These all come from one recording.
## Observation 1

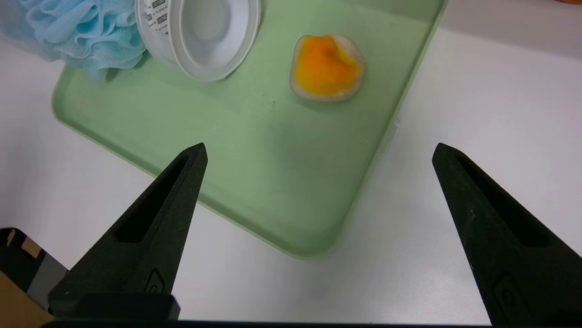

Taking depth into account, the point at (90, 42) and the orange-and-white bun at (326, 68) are 23 centimetres apart.
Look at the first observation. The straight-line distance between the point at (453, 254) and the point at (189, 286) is 23 centimetres.
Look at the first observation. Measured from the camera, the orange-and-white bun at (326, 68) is 23 centimetres away.
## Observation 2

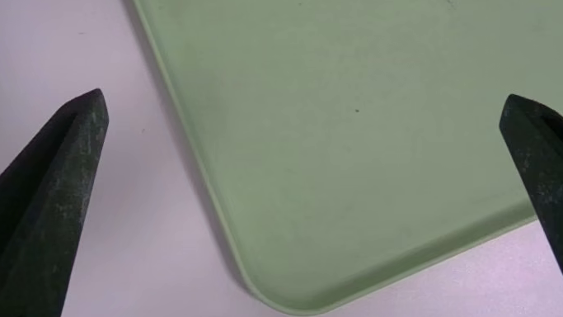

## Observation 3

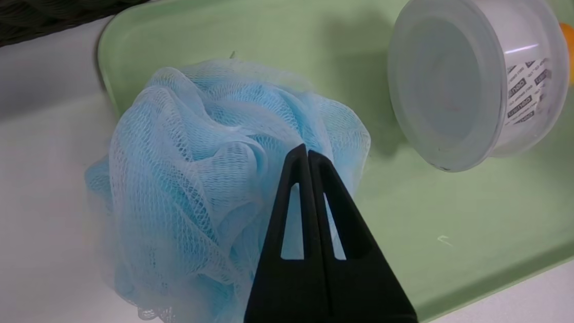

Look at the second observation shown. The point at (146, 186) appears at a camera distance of 28 centimetres.
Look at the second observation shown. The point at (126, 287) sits 27 centimetres from the camera.
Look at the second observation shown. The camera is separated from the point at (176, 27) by 28 centimetres.
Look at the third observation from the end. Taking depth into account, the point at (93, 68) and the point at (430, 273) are 37 centimetres apart.
